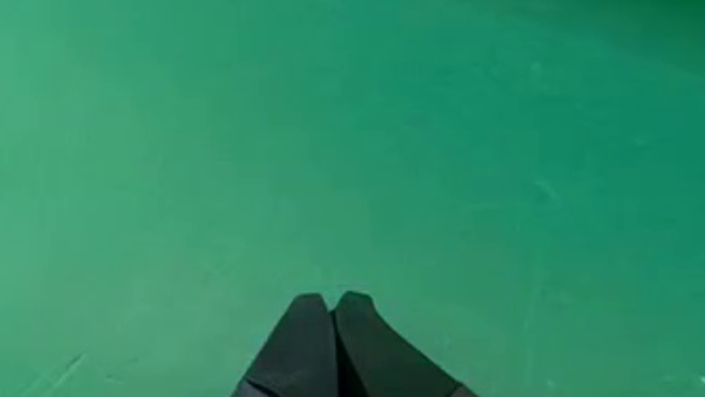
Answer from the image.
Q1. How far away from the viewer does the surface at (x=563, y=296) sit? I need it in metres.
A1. Close to 0.119 metres.

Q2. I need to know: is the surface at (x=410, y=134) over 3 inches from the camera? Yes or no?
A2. yes

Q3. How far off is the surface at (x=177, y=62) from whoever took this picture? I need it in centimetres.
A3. About 14.2 centimetres.

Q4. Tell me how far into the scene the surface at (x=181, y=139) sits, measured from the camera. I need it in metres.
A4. The camera is 0.136 metres from the surface at (x=181, y=139).

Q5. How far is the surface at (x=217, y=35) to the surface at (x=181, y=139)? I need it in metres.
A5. Straight line: 0.025 metres.

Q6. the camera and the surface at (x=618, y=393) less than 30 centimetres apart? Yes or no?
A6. yes

